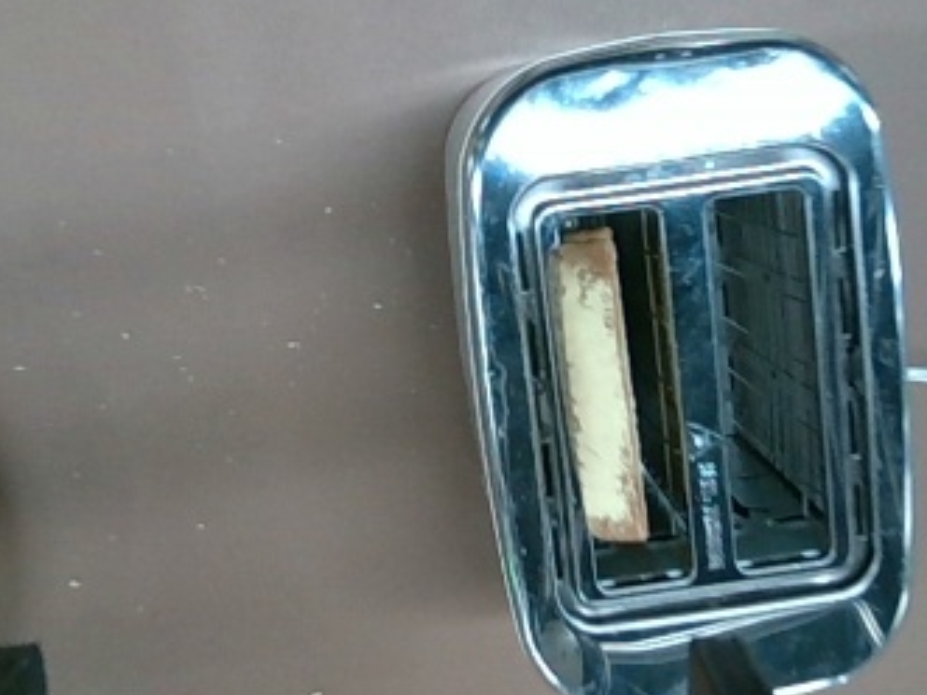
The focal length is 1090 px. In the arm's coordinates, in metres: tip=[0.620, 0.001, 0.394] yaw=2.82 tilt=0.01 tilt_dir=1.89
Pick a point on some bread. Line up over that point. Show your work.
Bread: at (595, 382)
Spot straight below the gripper: (405, 283)
Offset right in the picture ≈ 0.071 m
Offset up in the picture ≈ -0.013 m
Picture right, in the arm's axes = (cos(yaw), sin(yaw)) = (cos(2.82), sin(2.82)) = (-0.949, 0.316)
Picture up, in the arm's axes = (-sin(yaw), cos(yaw)) = (-0.316, -0.949)
Move = offset right × picture right + offset up × picture up = 0.071 × (-0.949, 0.316) + (-0.013) × (-0.316, -0.949) = (-0.063, 0.035) m
New position = tip + move = (0.620, 0.001) + (-0.063, 0.035) = (0.557, 0.036) m
Distance to move = √((-0.063)² + 0.035²) = 0.072 m
Already lined up (within 0.02 m)? 0.072 ≥ 0.02, so no
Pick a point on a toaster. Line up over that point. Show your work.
Toaster: at (662, 113)
Spot straight below the gripper: (405, 283)
Offset right in the picture ≈ 0.091 m
Offset up in the picture ≈ 0.084 m
Picture right, in the arm's axes = (cos(yaw), sin(yaw)) = (cos(2.82), sin(2.82)) = (-0.949, 0.316)
Picture up, in the arm's axes = (-sin(yaw), cos(yaw)) = (-0.316, -0.949)
Move = offset right × picture right + offset up × picture up = 0.091 × (-0.949, 0.316) + 0.084 × (-0.316, -0.949) = (-0.113, -0.051) m
New position = tip + move = (0.620, 0.001) + (-0.113, -0.051) = (0.507, -0.050) m
Distance to move = √((-0.113)² + (-0.051)²) = 0.124 m
Already lined up (within 0.02 m)? 0.124 ≥ 0.02, so no
